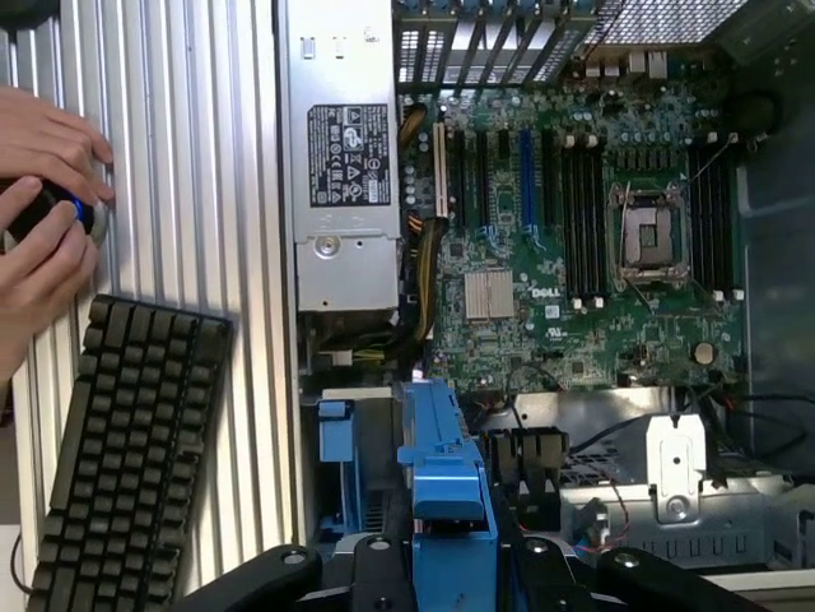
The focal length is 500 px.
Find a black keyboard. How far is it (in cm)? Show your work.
Location: (127, 459)
Edges: (61, 451), (196, 480)
Span in the image = sqrt((196 - 61)^2 + (480 - 451)^2) = 138 px
Physical span: about 12.5 cm
Depth = focal length * physical span / span in the image = 500 * 12.5 / 138 = 45.3 cm
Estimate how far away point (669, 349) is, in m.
0.48
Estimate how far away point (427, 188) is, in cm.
46.4
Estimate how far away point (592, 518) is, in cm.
36.6
